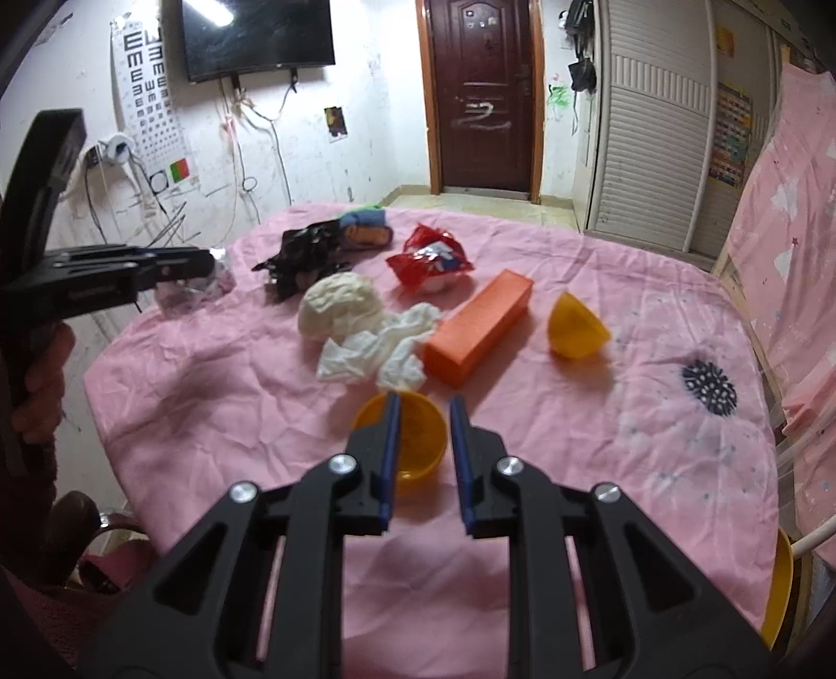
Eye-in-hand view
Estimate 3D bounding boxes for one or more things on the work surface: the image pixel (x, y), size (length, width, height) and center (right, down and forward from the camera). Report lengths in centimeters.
- white crumpled tissue: [364, 339]; [8.3, 6.7, 3.7]; [-3.2, 0.0, 18.1] cm

